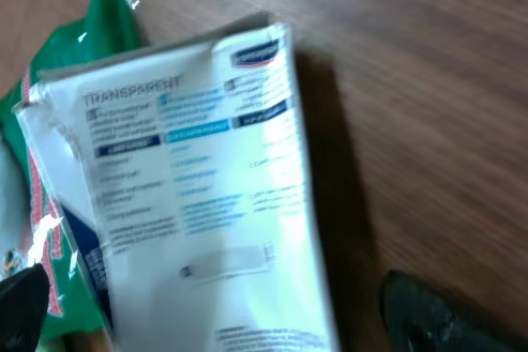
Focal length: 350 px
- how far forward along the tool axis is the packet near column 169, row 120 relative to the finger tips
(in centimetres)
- 1.9 centimetres
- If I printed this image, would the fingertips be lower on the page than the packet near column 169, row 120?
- Yes
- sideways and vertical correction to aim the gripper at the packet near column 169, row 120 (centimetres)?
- Left: 1.2 centimetres; up: 4.1 centimetres
